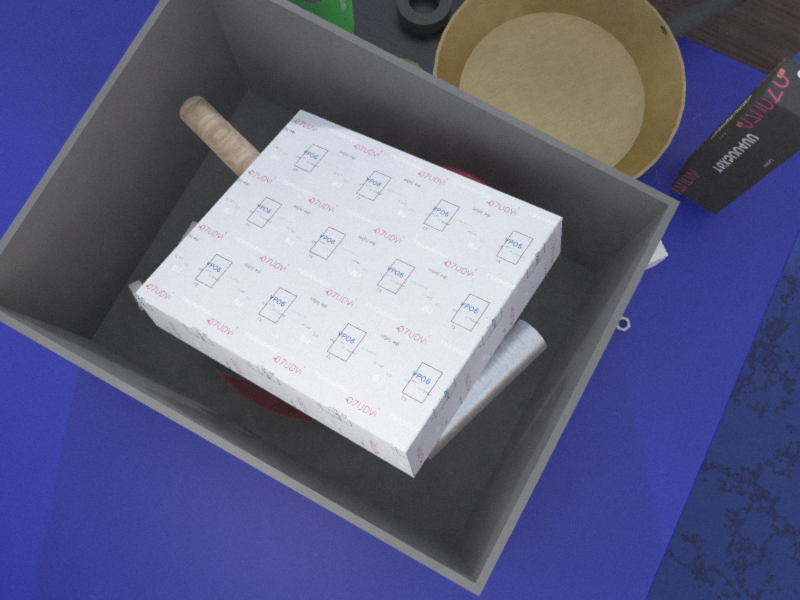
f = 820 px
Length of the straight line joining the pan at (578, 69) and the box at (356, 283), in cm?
approximately 41.1 centimetres
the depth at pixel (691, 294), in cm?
approximately 78.6 centimetres
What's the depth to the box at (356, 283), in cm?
approximately 54.7 centimetres
